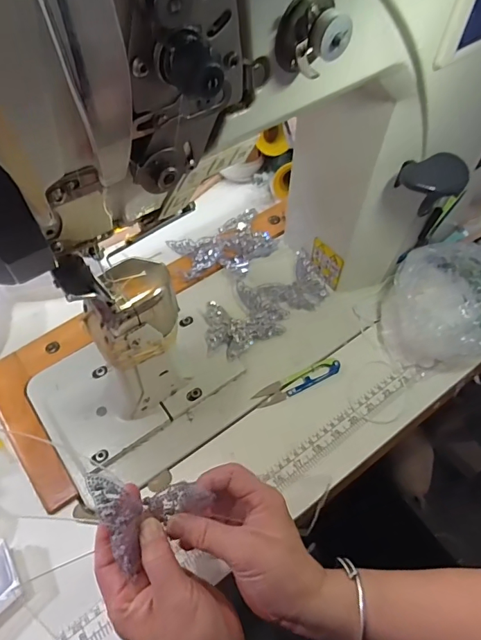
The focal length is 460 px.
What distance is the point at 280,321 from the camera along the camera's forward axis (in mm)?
547

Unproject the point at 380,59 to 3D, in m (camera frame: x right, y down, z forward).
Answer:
(0.090, -0.168, 0.294)

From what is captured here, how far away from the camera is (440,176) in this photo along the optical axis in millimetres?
414

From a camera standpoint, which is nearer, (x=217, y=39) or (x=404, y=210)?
(x=217, y=39)

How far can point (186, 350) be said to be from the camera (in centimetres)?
52.3

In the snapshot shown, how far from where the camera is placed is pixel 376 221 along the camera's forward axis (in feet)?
1.59

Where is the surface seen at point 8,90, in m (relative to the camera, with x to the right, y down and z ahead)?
(-0.091, -0.090, 0.179)

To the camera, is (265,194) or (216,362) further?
(265,194)

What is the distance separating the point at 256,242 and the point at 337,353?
7.38 inches

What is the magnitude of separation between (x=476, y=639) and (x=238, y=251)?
1.499ft

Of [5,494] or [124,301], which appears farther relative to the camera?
[5,494]

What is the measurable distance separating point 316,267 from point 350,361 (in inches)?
5.13

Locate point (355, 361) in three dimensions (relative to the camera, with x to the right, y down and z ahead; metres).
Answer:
(0.132, 0.048, 0.526)

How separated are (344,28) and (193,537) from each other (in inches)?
12.99

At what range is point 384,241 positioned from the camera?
51.7 cm

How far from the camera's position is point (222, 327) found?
533 millimetres

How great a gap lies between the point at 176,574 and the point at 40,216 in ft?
0.79

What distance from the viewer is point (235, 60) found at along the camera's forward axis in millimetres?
226

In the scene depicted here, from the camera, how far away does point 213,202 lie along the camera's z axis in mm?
735

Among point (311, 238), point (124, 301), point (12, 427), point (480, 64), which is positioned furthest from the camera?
point (311, 238)

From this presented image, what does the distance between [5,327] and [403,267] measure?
1.630 ft

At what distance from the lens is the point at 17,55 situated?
0.570ft

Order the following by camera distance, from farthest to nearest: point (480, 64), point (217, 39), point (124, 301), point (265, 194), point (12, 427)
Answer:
point (265, 194) > point (12, 427) > point (480, 64) > point (124, 301) > point (217, 39)
